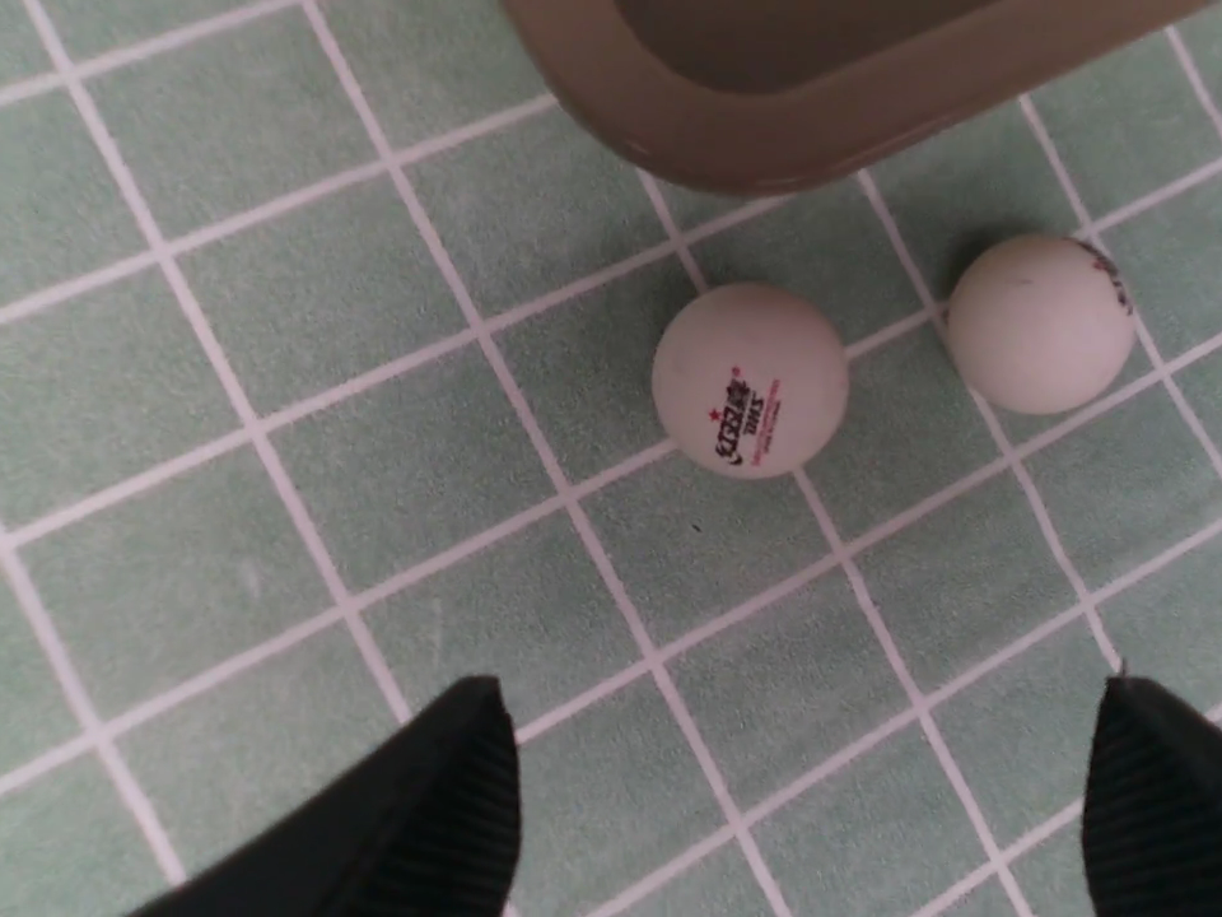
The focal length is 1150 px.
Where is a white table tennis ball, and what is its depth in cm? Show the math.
Location: (751, 373)
Edge pixels: (662, 337), (838, 425)
Apparent span = √((838 − 662)² + (425 − 337)²) = 197 px
Physical span ≈ 3.9 cm
Distance = focal length × physical span ÷ apparent span = 1150 × 3.9 ÷ 197 = 22.8 cm
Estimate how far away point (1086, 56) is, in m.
0.187
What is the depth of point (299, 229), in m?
0.235
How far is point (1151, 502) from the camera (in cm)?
27.7
